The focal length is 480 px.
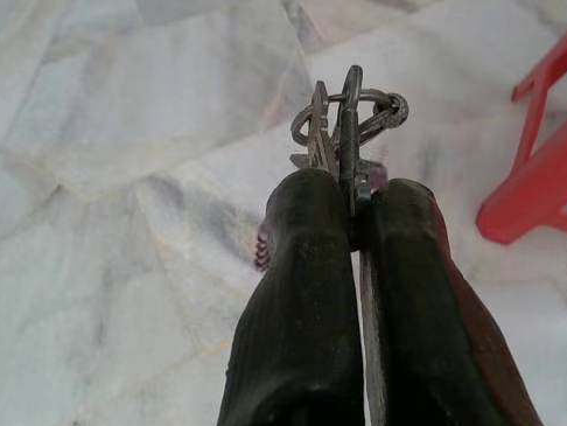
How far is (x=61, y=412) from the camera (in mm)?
688

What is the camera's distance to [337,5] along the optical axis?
3.128ft

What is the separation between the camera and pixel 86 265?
0.77m

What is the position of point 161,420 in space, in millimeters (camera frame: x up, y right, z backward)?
(-283, -165, -676)

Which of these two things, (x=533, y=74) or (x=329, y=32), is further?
(x=329, y=32)

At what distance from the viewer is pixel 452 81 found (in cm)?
87.0

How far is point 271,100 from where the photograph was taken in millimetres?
869

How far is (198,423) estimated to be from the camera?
672 mm

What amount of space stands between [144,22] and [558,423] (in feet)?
3.27

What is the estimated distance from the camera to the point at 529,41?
89.9cm

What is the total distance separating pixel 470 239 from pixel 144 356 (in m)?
0.53

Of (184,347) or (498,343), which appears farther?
(184,347)

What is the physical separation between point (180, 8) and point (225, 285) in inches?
23.09

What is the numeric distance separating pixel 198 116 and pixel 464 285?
838mm

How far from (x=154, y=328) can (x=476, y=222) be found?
53.0 centimetres

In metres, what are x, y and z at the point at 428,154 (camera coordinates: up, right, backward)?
(0.102, 0.256, -0.815)

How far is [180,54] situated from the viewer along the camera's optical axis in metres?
0.92

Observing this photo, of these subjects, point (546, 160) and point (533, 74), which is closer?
point (546, 160)

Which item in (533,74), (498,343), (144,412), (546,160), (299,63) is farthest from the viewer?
(299,63)

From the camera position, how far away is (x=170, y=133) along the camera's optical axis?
0.85m

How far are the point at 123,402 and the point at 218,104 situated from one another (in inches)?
19.94

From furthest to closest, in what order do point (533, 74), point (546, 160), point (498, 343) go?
point (533, 74)
point (546, 160)
point (498, 343)

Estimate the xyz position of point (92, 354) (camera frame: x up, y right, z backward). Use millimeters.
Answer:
(-203, -273, -714)
